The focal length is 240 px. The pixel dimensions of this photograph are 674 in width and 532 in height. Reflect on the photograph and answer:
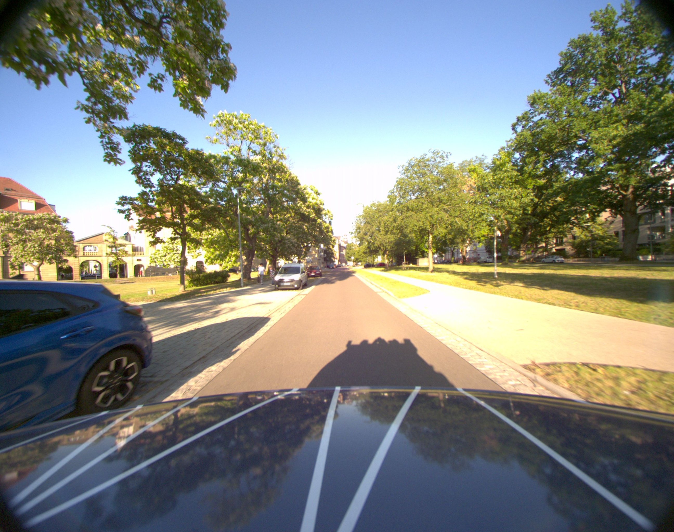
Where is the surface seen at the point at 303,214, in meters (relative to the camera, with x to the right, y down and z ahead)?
(-4.77, -7.45, 32.82)

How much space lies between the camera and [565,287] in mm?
9713

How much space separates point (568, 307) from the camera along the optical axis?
22.6ft

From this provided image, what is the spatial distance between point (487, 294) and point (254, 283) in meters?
17.0

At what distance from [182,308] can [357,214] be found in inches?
1323

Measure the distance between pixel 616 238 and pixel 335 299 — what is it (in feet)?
202

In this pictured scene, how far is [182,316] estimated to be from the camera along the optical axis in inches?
319

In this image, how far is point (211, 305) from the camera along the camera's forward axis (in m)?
10.1

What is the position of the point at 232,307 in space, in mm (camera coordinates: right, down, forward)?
(-4296, 1599, 9612)

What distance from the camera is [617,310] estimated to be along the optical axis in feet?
19.7

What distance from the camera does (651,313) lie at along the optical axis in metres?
5.49

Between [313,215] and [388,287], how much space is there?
60.6ft

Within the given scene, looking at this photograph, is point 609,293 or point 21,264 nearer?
point 609,293

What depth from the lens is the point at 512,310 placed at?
23.2 feet

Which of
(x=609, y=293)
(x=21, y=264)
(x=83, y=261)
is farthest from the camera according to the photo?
(x=83, y=261)

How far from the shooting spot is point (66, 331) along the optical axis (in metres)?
2.38

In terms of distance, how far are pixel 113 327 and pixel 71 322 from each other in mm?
397

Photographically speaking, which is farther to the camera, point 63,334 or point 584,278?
point 584,278

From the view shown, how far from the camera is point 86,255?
54704 mm

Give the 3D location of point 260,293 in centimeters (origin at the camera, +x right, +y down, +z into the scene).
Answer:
(-471, 149, 1431)

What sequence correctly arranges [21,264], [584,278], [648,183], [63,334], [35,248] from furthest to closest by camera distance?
[21,264] > [35,248] > [648,183] > [584,278] > [63,334]

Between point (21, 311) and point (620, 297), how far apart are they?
12789 millimetres
